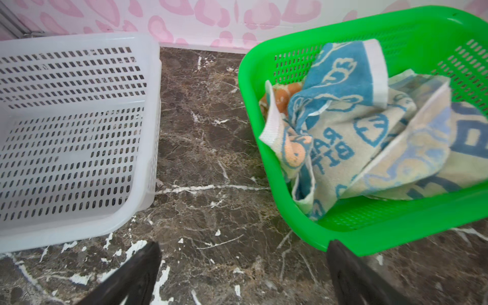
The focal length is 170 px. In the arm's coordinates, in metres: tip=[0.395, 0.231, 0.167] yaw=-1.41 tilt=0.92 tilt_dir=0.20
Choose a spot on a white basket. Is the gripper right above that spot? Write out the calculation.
White basket: pixel (147, 132)
Where the gripper would land: (247, 244)
Error right in the picture ≈ -0.109 m
Error up in the picture ≈ 0.108 m
Picture right, in the arm's axes = (cos(yaw), sin(yaw)) = (cos(-1.41), sin(-1.41)) = (0.160, -0.987)
Picture up, in the arm's axes = (-sin(yaw), cos(yaw)) = (0.987, 0.160)
Move = error right × picture right + error up × picture up = -0.109 × (0.160, -0.987) + 0.108 × (0.987, 0.160) = (0.089, 0.125) m
Goal = tip + move = (0.395, 0.231) + (0.089, 0.125) = (0.484, 0.356) m
Distance to move = √(0.089² + 0.125²) = 0.153 m
Lined up (within 0.02 m)? 0.153 ≥ 0.02, so no
